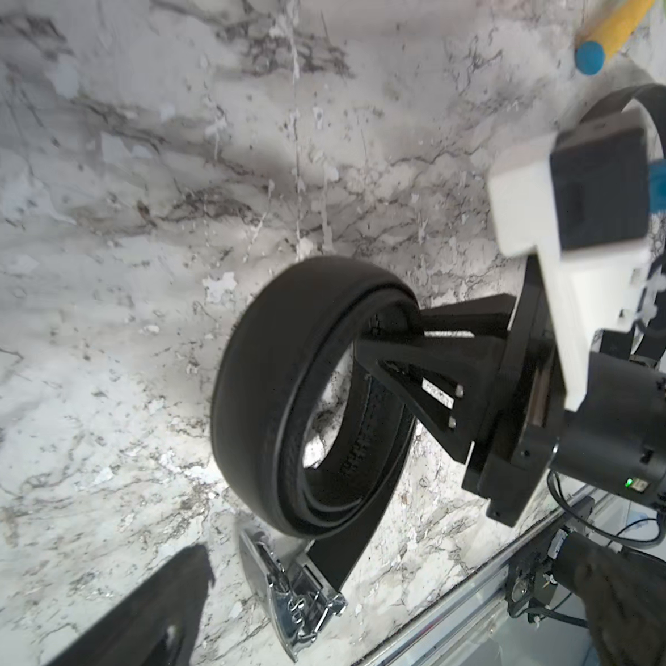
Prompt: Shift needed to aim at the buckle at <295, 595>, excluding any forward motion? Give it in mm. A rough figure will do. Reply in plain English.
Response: The sideways and vertical offset from the gripper's axis to the buckle at <295, 595> is 54 millimeters left and 126 millimeters down.

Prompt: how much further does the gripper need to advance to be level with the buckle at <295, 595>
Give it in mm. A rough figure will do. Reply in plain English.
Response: The approach depth from the fingertips to the buckle at <295, 595> is about 70 millimeters.

